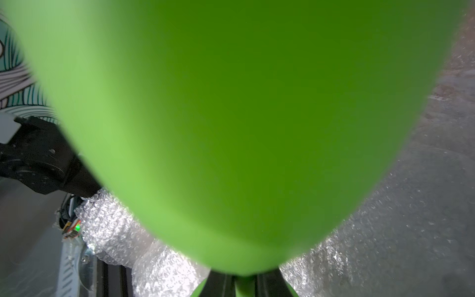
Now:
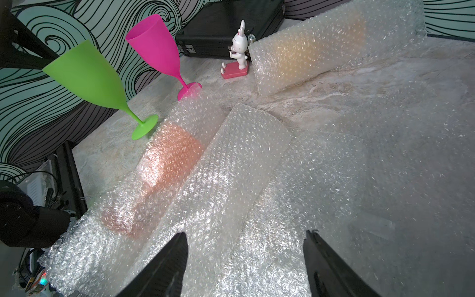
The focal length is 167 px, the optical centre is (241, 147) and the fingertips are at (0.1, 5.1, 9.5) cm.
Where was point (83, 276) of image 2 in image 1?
[112, 238]
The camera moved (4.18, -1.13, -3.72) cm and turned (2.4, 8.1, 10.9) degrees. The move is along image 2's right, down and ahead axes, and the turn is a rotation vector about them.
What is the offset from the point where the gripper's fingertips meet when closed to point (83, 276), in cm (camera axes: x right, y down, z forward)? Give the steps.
In image 1: (112, 238)
Lens distortion: small, but non-square pixels can throw off triangulation
Depth ≈ 21.7 cm
Right of the camera ≈ -20.7 cm
Down from the camera ≈ 15.7 cm
From the fingertips = (right, down, depth) - fingertips = (-20.7, 15.7, 21.7) - (0.1, 5.1, 9.5) = (-20.8, 10.6, 12.2) cm
Would closing now pinch that exact spot? no
